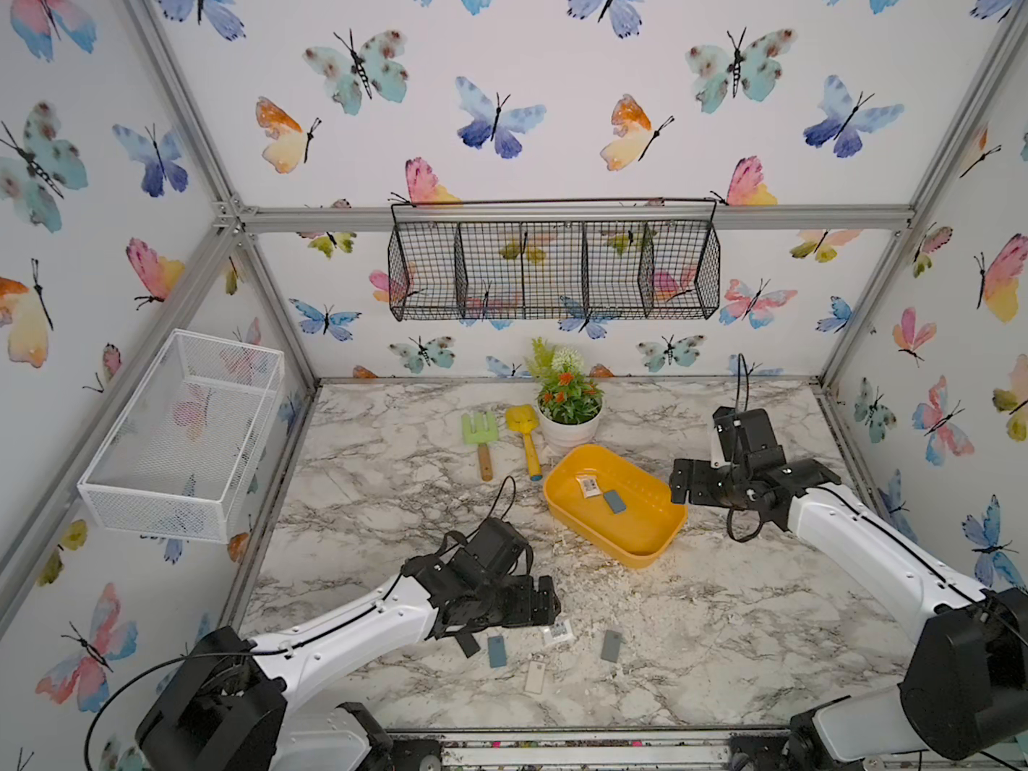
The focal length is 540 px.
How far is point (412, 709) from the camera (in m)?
0.812
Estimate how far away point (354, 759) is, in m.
0.620
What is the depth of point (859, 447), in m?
1.171
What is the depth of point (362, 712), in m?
0.681
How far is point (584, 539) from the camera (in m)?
0.981
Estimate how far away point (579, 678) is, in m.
0.835
